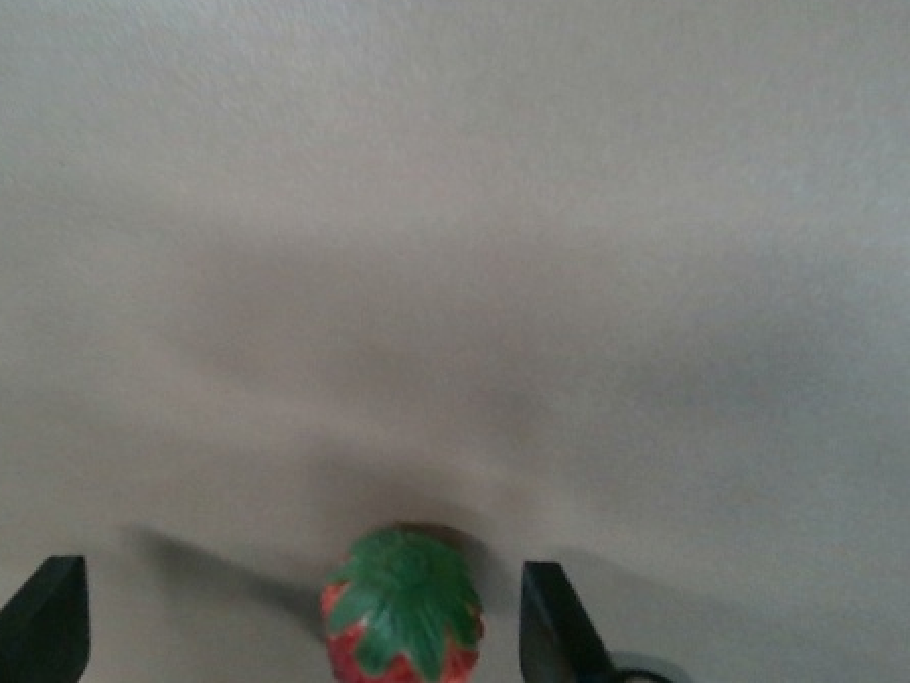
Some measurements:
To center the gripper on the strawberry @ (402, 602), go left or right?
Right!

